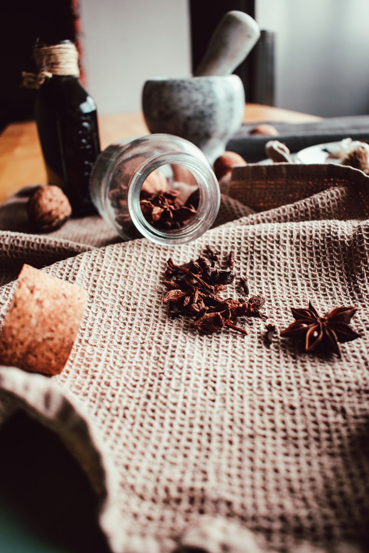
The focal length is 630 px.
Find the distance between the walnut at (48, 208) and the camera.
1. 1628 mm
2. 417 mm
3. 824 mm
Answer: 2
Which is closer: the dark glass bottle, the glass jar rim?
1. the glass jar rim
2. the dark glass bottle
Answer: 1
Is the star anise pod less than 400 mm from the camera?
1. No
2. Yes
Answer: 2
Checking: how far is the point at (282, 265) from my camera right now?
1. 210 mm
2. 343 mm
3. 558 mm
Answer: 2
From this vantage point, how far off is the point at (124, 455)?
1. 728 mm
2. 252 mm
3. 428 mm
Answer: 2
